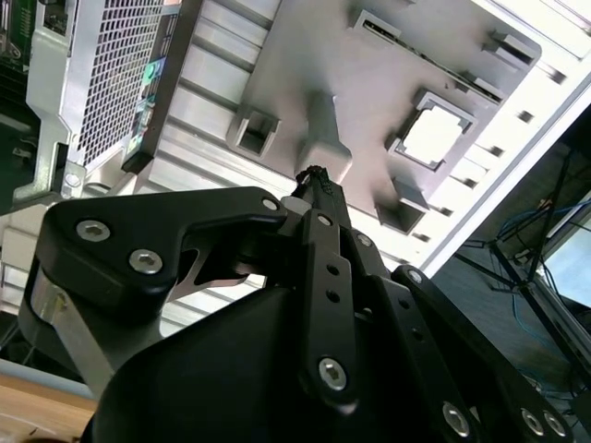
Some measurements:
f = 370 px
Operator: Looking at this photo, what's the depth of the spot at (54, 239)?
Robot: The spot at (54, 239) sits about 0.073 meters away.
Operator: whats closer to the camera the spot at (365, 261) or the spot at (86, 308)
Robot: The nearer one is the spot at (86, 308).
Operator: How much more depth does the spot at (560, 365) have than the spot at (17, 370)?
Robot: About 0.869 meters further away.
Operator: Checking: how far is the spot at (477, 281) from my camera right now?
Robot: 1.495 meters, roughly.
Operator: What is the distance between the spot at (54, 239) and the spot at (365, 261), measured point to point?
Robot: About 0.084 meters, straight-line.
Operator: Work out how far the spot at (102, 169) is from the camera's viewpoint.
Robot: It's roughly 0.298 meters from the lens.
